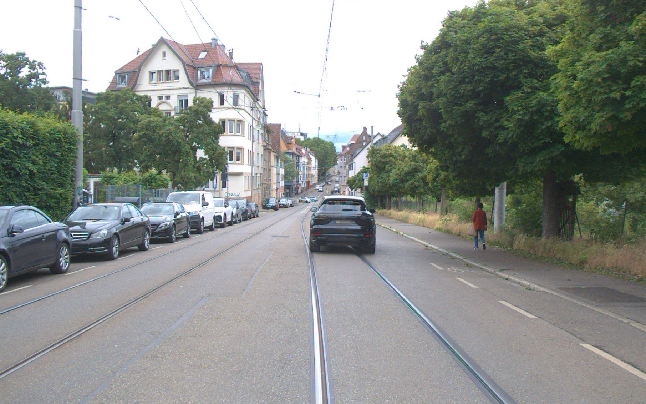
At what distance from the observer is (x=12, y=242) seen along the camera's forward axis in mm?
10207

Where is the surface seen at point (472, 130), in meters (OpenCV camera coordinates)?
(4.13, -1.88, 15.82)

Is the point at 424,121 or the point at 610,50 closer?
the point at 610,50

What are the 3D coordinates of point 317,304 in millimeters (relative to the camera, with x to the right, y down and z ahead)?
(-84, 1469, 8692)

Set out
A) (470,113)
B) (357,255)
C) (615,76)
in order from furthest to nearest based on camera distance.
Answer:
1. (357,255)
2. (470,113)
3. (615,76)

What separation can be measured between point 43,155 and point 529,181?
16.6 m

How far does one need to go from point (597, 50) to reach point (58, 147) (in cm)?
1803

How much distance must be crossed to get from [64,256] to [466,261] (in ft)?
34.7

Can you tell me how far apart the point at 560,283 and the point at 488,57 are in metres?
5.57

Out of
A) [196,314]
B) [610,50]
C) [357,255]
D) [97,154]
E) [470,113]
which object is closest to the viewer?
[196,314]

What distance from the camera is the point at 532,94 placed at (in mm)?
13567

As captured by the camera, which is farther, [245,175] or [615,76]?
[245,175]

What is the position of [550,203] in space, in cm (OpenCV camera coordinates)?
(689, 4, 1730)

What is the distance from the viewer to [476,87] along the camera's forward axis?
14.3 meters

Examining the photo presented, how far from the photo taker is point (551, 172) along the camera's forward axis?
14.1m

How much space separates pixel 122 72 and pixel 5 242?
75127 millimetres

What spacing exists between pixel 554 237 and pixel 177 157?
3203 centimetres

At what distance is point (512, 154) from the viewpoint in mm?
15579

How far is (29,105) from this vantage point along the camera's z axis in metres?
59.4

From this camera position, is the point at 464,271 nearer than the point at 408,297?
No

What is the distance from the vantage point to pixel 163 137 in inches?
1665

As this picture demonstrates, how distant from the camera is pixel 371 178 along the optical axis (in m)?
57.2

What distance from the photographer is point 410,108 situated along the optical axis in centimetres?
1757
